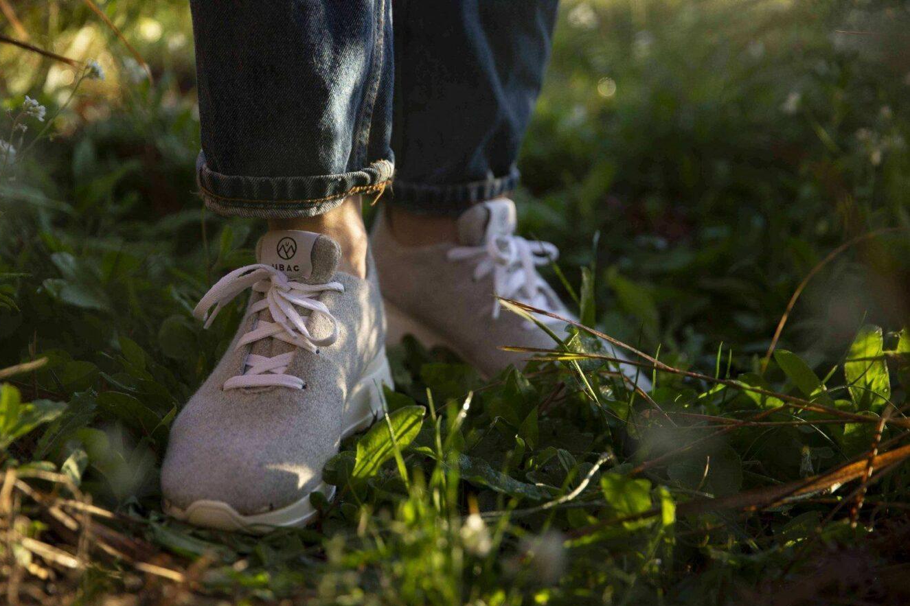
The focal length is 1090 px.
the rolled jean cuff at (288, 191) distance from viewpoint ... 661 mm
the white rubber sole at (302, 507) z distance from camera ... 633 mm
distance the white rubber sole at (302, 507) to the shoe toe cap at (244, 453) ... 46 mm
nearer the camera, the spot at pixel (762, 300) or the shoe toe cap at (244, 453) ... the shoe toe cap at (244, 453)
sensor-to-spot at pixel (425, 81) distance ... 799 mm
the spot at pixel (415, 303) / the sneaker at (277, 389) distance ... 233 mm
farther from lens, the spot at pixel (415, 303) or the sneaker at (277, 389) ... the spot at pixel (415, 303)
